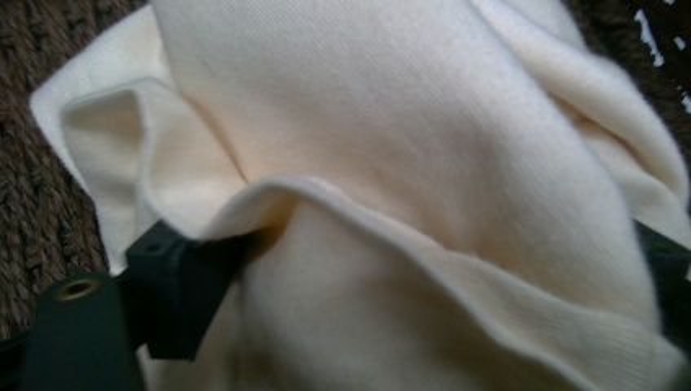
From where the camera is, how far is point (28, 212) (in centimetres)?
11.1

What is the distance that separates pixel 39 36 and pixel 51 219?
66 millimetres

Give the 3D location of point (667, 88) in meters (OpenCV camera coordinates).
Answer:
(0.107, -0.035, 0.116)

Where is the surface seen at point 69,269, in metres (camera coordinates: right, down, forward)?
(-0.086, 0.024, 0.110)

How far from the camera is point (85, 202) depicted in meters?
0.10

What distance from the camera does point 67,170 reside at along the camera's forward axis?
0.10 m

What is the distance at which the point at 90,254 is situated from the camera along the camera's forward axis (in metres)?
0.10

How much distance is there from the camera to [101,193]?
0.09 m

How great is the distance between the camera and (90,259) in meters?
0.11

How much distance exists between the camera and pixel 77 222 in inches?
4.23

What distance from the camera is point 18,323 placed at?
0.09 metres

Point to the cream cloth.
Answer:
[391, 147]
